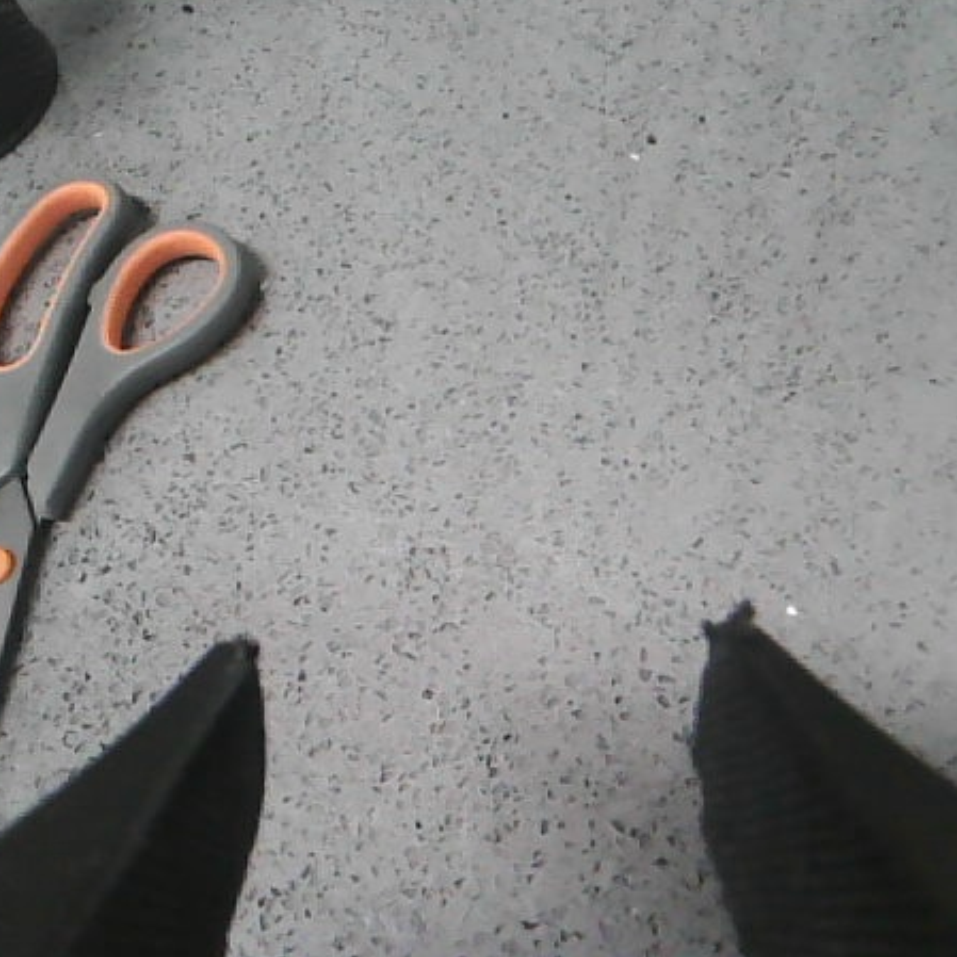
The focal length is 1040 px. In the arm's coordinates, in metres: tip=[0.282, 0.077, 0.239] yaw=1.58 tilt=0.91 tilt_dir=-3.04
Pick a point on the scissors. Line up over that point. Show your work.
Scissors: at (56, 403)
Where the gripper would land: (566, 872)
Error right in the picture ≈ -0.126 m
Error up in the picture ≈ 0.118 m
Picture right, in the arm's axes = (cos(yaw), sin(yaw)) = (cos(1.58), sin(1.58)) = (-0.009, 1.000)
Picture up, in the arm's axes = (-sin(yaw), cos(yaw)) = (-1.000, -0.009)
Move = error right × picture right + error up × picture up = -0.126 × (-0.009, 1.000) + 0.118 × (-1.000, -0.009) = (-0.117, -0.127) m
New position = tip + move = (0.282, 0.077) + (-0.117, -0.127) = (0.165, -0.050) m
Distance to move = √((-0.117)² + (-0.127)²) = 0.173 m
Lined up before the move (within 0.02 m)? 0.173 ≥ 0.02, so no
